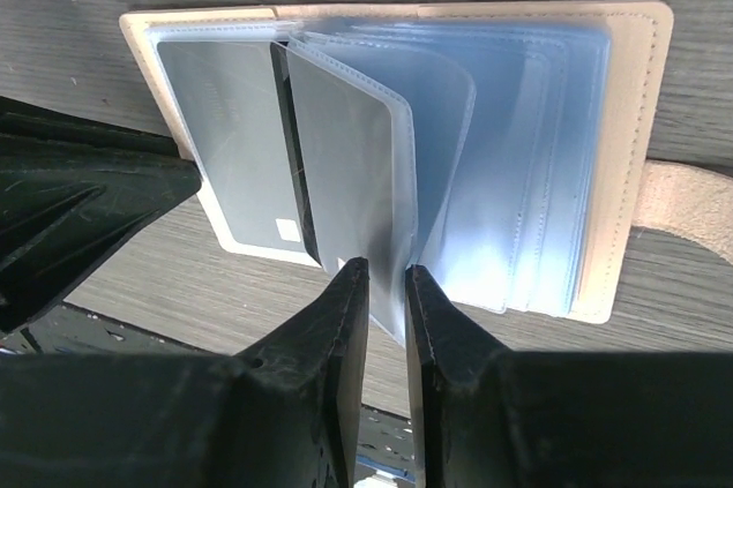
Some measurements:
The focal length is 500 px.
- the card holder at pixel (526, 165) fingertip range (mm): 51
